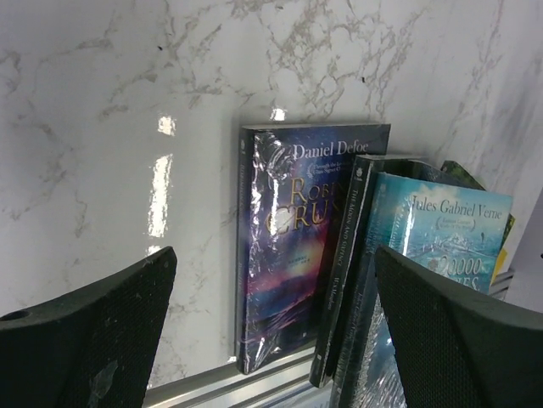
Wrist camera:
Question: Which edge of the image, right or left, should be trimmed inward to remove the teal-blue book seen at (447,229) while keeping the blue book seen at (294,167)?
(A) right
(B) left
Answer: A

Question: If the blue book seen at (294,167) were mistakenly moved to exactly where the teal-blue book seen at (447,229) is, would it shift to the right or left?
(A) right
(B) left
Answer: A

